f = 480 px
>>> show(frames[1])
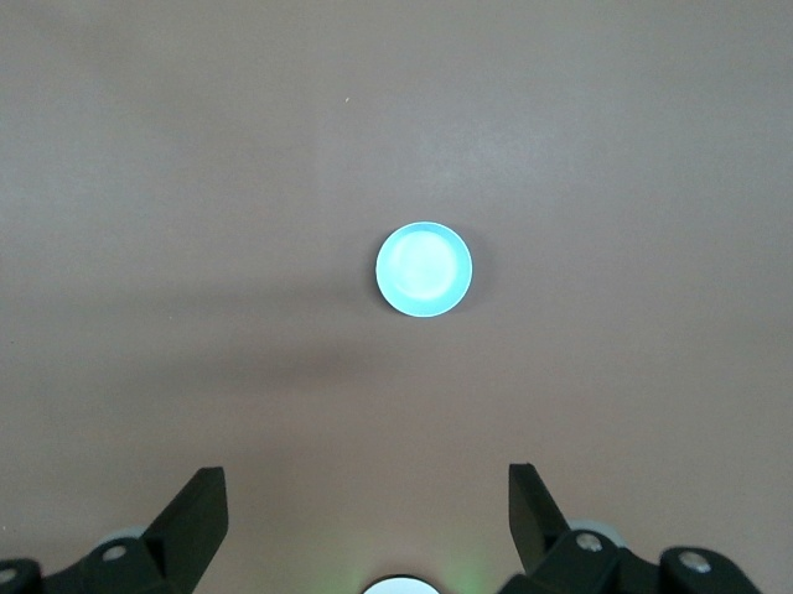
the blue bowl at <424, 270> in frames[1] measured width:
4.9 in
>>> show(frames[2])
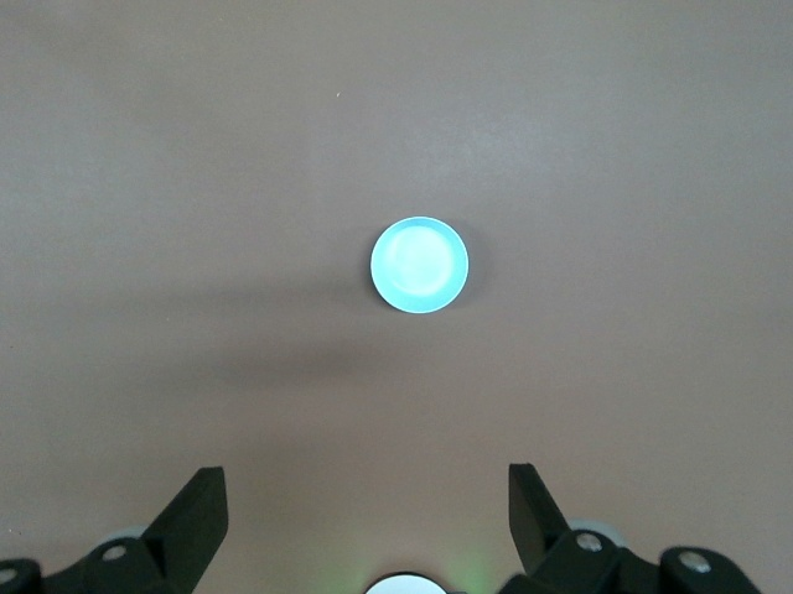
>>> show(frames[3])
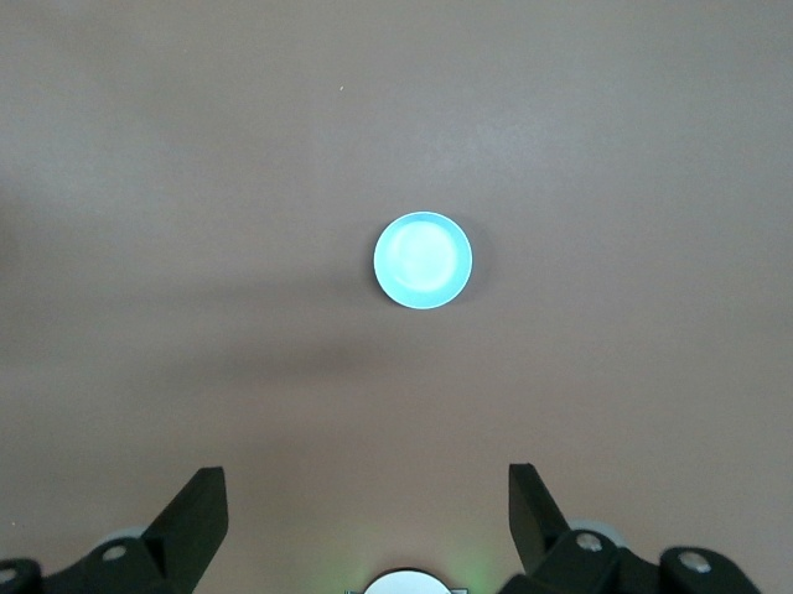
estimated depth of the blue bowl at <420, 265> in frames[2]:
24.4 in
